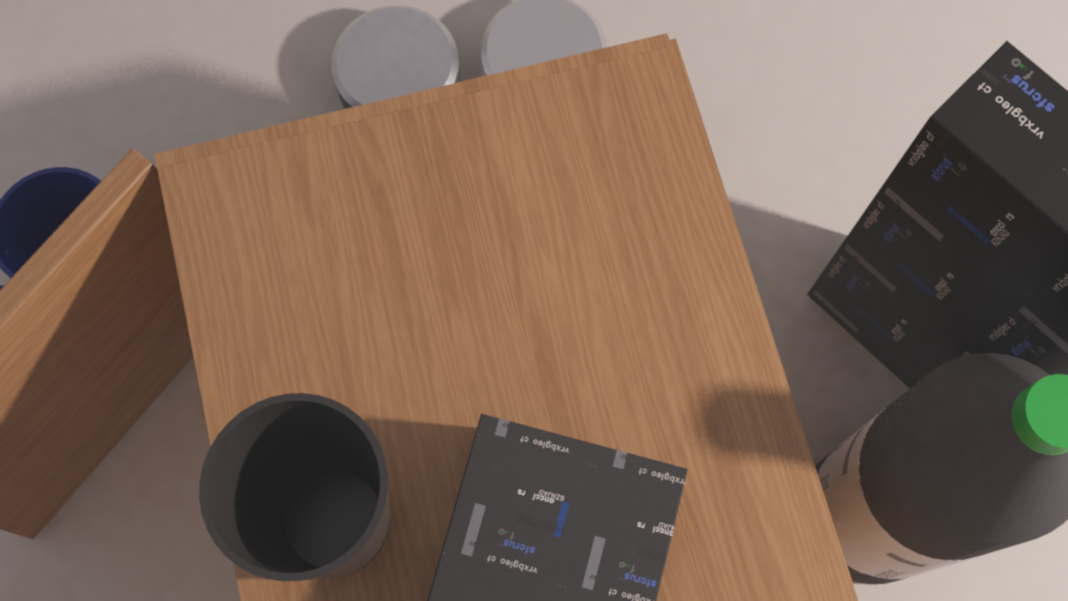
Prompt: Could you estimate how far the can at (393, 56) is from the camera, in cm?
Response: 87.0 cm

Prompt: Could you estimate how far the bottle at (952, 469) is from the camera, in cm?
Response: 57.0 cm

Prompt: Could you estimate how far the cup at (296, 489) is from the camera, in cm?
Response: 59.0 cm

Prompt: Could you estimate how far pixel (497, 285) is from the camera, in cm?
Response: 62.5 cm

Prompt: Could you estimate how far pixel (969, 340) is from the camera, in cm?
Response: 72.6 cm

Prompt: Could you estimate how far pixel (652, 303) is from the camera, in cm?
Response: 62.2 cm

